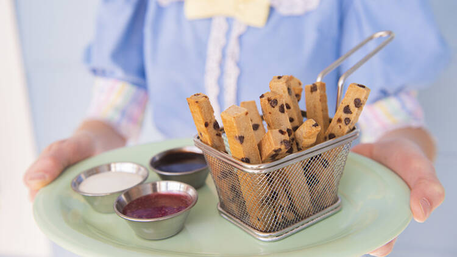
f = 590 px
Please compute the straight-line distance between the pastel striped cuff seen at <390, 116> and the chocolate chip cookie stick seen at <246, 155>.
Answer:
30.3 cm
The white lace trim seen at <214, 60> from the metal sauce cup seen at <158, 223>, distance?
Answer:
29.1 cm
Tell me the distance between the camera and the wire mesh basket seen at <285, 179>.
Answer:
43.5 cm
